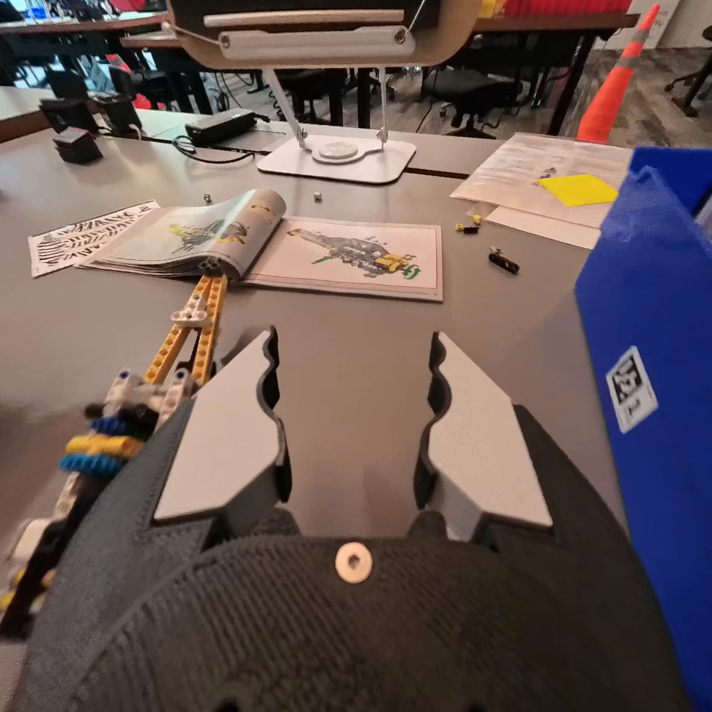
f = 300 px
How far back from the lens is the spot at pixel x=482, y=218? 346 millimeters
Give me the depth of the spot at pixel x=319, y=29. 320 millimeters
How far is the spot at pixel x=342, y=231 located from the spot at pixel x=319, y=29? 212 millimeters
